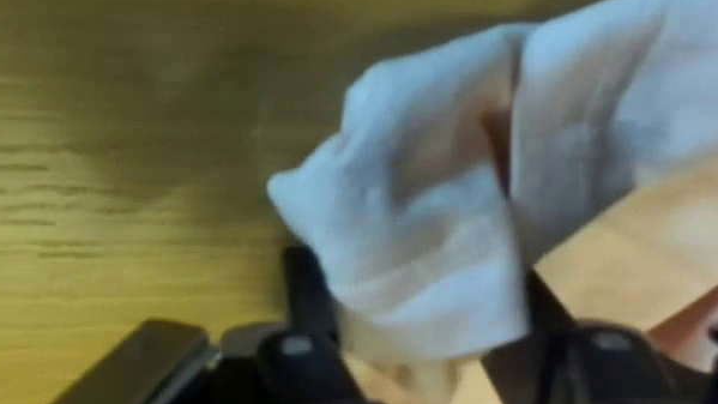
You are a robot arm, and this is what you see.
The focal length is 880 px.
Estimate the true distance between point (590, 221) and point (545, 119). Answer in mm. 22 mm
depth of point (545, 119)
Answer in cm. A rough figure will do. 15 cm
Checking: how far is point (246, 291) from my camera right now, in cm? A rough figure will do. 17 cm
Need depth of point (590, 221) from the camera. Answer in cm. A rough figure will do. 16 cm
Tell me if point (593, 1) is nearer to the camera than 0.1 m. nope
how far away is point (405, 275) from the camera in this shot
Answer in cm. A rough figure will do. 15 cm
